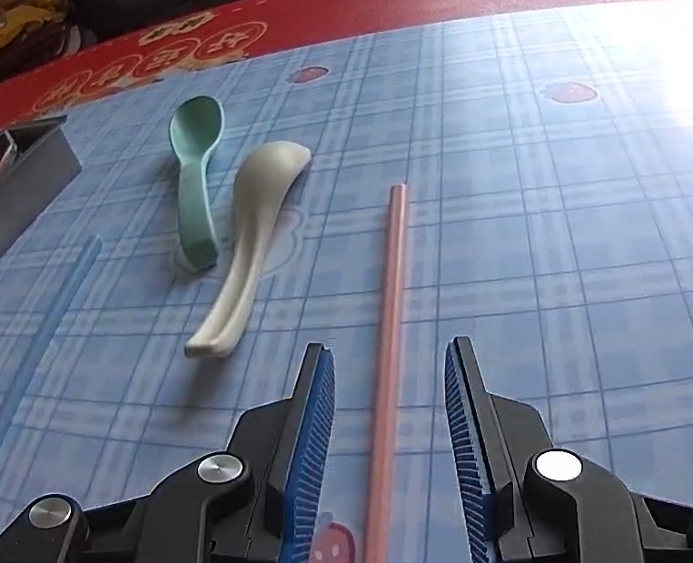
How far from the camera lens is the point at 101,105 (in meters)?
0.449

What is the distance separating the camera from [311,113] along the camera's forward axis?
32.3 cm

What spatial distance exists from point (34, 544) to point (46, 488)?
0.142 m

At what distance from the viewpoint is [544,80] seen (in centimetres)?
28.3

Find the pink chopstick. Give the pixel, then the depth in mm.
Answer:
(386, 399), 168 mm

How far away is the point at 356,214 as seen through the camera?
243mm

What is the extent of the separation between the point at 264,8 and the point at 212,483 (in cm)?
55.4

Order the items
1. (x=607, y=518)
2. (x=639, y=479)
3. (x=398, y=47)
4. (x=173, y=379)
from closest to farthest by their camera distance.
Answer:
1. (x=607, y=518)
2. (x=639, y=479)
3. (x=173, y=379)
4. (x=398, y=47)

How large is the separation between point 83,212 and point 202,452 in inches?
8.14

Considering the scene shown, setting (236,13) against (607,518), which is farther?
(236,13)

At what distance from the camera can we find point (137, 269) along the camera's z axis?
10.21 inches

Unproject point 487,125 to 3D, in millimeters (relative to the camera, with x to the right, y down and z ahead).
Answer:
(70, -77, 265)

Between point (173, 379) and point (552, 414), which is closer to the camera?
point (552, 414)

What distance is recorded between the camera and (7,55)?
801mm

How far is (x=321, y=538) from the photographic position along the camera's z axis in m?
0.146

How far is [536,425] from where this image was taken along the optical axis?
9.0 cm

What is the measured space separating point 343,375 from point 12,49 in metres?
0.962

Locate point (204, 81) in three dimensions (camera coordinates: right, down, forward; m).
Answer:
(-0.114, -0.156, 0.415)
